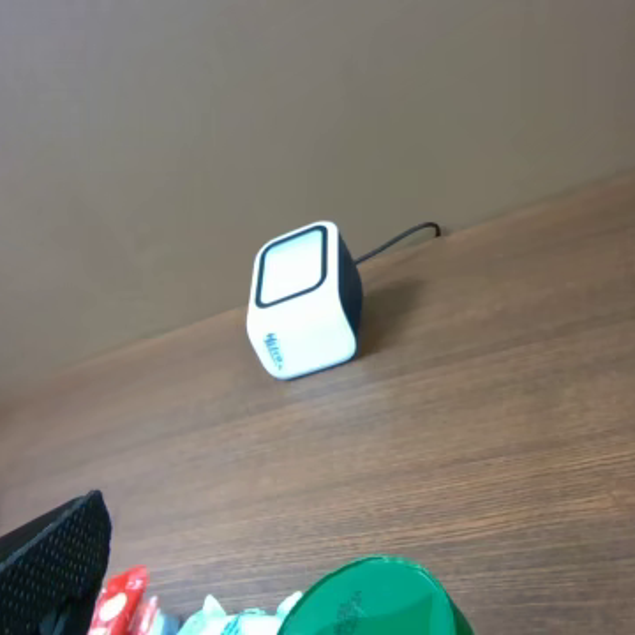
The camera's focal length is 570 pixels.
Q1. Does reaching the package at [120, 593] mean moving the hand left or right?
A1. left

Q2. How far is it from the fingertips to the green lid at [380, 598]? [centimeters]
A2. 10.9

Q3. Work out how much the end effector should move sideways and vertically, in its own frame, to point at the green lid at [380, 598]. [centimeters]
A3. 0.2 to the left, then 9.1 down

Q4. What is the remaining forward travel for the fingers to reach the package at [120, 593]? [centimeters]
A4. 14.2

